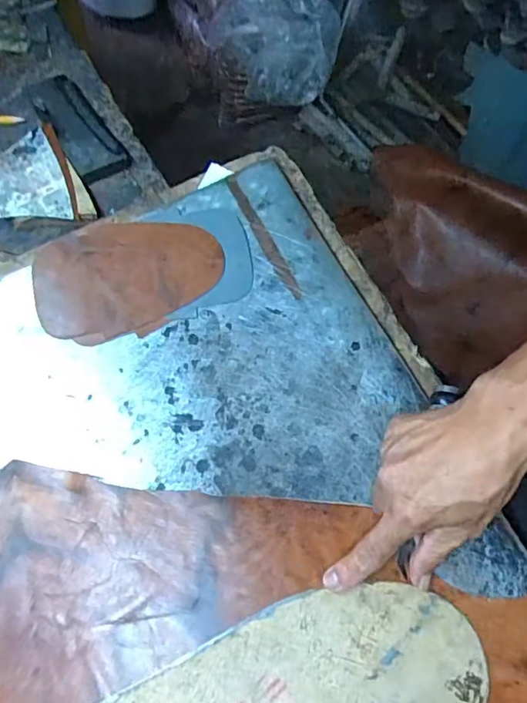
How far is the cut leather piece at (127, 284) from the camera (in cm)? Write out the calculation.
Edges: (33, 296), (224, 261)
Actual span ~ 17.2 cm
Apparent span = sqrt((224 - 33)**2 + (296 - 261)**2) = 194 px
Focal length ~ 540 px
Depth = focal length * actual span / apparent span = 540 * 17.2 / 194 = 47.9 cm
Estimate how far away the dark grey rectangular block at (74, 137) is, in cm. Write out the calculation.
Edges: (45, 79), (113, 175)
Actual span ~ 12.5 cm
Apparent span = sqrt((113 - 45)**2 + (175 - 79)**2) = 118 px
Depth = focal length * actual span / apparent span = 540 * 12.5 / 118 = 57.2 cm
